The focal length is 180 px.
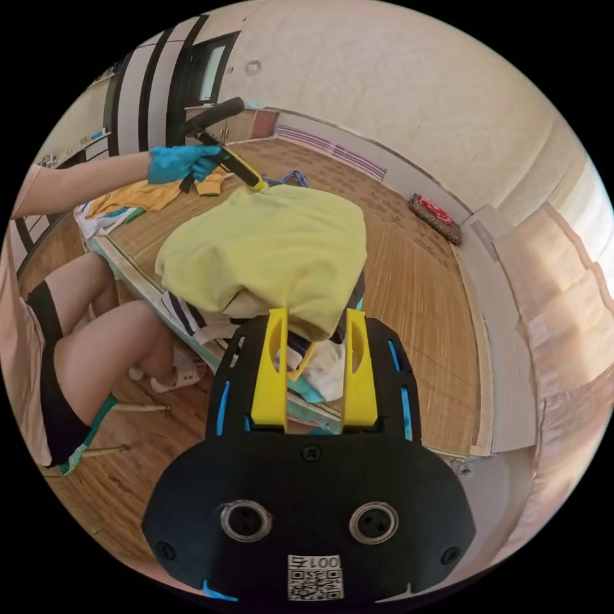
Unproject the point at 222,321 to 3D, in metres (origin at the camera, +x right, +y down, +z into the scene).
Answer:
(-0.107, 0.011, 0.208)

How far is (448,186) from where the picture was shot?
3.815 feet

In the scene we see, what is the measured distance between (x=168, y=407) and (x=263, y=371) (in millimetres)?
863

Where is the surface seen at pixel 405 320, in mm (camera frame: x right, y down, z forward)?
(312, 27, 533)

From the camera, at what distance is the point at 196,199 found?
0.511 metres

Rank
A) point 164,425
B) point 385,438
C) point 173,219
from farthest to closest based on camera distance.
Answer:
point 164,425, point 173,219, point 385,438

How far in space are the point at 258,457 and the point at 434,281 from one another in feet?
3.161

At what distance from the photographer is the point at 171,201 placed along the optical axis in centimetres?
46.4

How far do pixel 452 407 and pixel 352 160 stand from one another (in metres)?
2.033

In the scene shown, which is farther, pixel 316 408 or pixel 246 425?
pixel 316 408

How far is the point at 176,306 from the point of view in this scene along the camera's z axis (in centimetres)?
21.8

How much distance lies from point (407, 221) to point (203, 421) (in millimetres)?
1651

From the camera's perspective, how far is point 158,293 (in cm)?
31.5

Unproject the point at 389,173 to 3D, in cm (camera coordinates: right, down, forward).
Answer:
(79.1, -135.7, 133.5)

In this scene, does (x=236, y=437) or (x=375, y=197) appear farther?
(x=375, y=197)

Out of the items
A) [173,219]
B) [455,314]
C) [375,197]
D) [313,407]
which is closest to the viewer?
[313,407]

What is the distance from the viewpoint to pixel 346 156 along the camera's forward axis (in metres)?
1.351

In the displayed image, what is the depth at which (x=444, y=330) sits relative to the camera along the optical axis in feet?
1.913

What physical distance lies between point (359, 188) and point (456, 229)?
1016 mm

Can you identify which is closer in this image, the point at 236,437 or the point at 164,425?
the point at 236,437

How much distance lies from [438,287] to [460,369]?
0.403 m

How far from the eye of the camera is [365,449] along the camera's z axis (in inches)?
1.74

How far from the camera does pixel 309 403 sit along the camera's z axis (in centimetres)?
33.7
